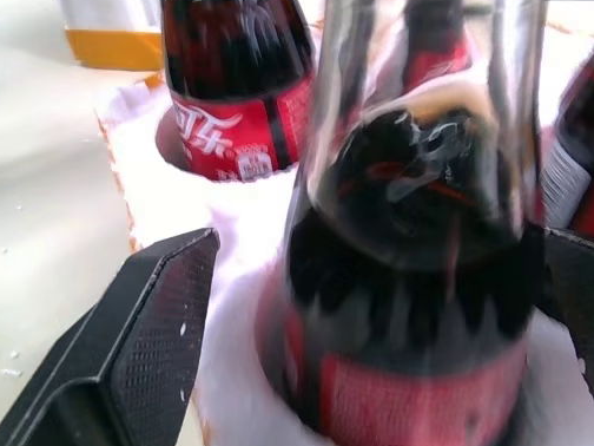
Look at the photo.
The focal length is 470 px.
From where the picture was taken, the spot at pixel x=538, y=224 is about 3in away.
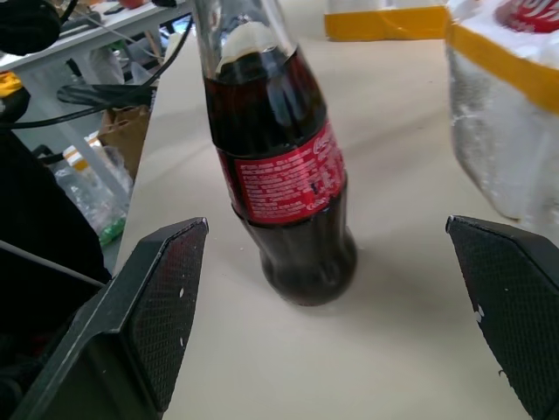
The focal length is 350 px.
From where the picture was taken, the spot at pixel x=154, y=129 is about 16in away.
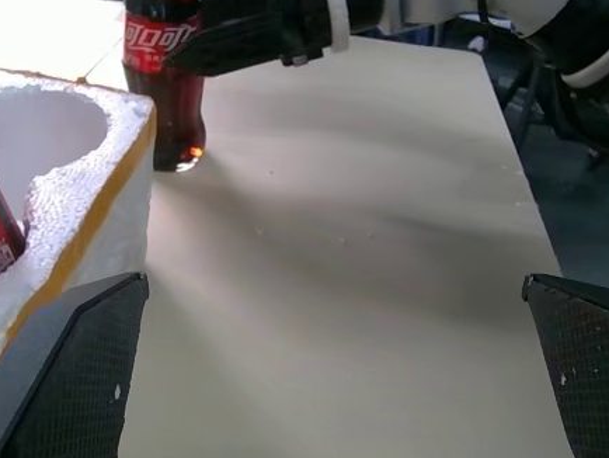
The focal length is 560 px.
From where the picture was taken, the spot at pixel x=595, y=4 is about 14in away.
